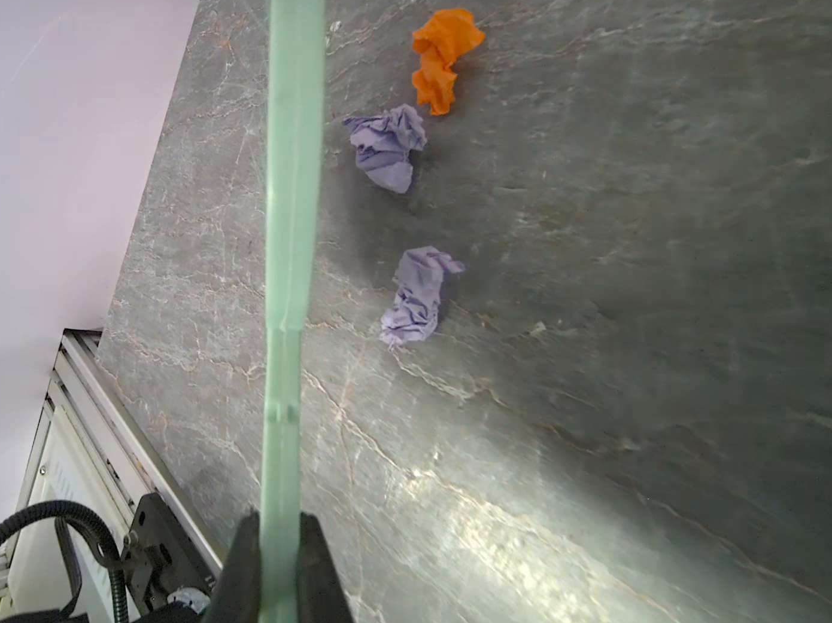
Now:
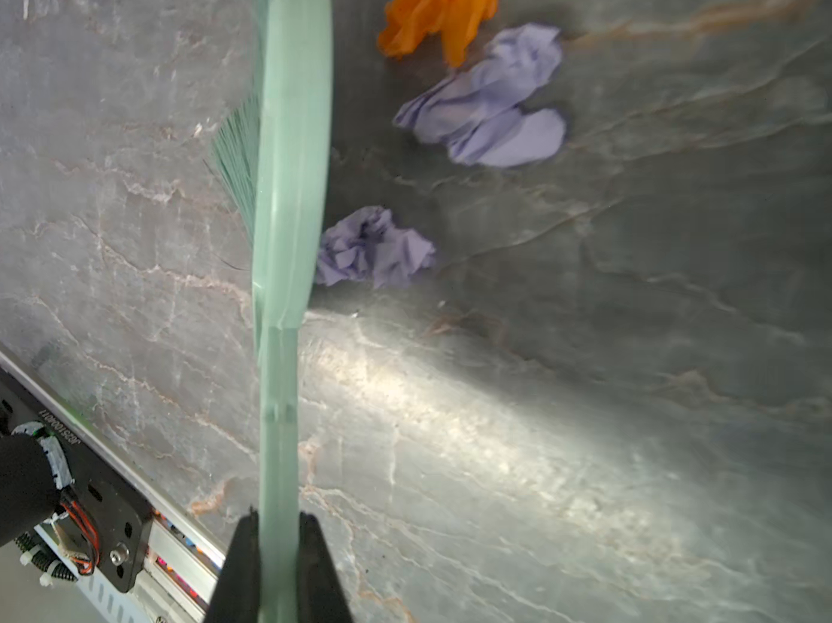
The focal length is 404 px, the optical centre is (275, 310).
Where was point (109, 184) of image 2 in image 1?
[372, 354]
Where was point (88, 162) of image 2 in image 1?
[345, 322]
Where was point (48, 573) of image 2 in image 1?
out of view
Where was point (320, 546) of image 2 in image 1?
on the gripper
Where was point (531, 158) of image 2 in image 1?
out of view
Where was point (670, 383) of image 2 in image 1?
out of view
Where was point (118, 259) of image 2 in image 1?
[366, 443]
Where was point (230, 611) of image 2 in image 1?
on the gripper
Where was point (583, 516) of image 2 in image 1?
out of view
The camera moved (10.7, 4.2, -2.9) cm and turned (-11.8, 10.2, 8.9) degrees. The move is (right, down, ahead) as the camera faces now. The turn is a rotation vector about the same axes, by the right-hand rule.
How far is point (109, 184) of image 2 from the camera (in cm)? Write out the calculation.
Match in image 1: (372, 354)
Lens distortion: small
Without the rotation = (372, 354) rotated by (11.8, -10.2, -8.9) degrees = (298, 261)
Parallax in x = 298 - 109 = 189 px
Pixels from centre = 298 - 275 = 23 px
Depth = (focal length * move right - pixels from centre * move ahead) / parallax = (404 * 10.7 - 23 * (-2.9)) / 189 = (4322.8 - (-66.7)) / 189 = 4389.5 / 189 = 23.2 cm
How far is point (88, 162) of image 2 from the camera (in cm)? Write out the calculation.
Match in image 1: (345, 322)
Lens distortion: small, but non-square pixels can throw off triangulation
Depth by eye ~ 23.9 cm
